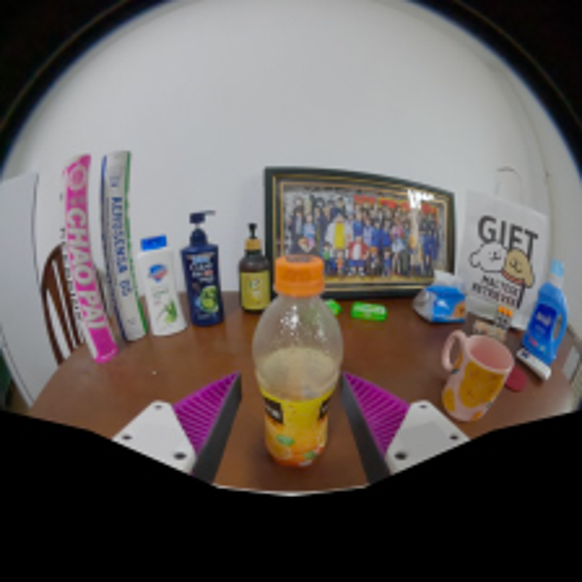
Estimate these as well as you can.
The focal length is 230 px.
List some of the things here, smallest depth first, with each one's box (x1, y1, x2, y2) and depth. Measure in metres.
- orange juice bottle: [252, 255, 343, 468]; 0.135 m
- white lotion bottle: [138, 236, 187, 335]; 0.373 m
- dark blue pump bottle: [182, 210, 223, 327]; 0.420 m
- blue tissue pack: [413, 286, 465, 322]; 0.464 m
- green box: [351, 301, 387, 322]; 0.509 m
- framed group photo: [265, 166, 455, 299]; 0.593 m

